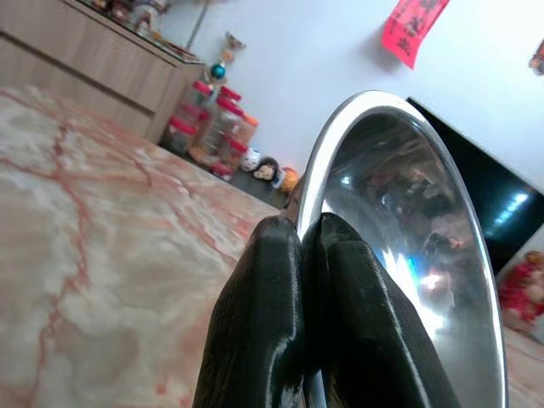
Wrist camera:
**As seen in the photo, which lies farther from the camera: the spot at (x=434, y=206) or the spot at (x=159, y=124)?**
spot at (x=159, y=124)

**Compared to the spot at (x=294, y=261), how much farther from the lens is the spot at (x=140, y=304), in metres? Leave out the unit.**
0.281

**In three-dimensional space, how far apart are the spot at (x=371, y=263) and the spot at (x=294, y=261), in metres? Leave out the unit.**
0.016

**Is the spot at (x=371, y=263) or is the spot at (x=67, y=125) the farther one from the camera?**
spot at (x=67, y=125)

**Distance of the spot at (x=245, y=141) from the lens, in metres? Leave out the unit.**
1.449

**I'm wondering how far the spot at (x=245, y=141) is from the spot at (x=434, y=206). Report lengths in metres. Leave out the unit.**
1.298

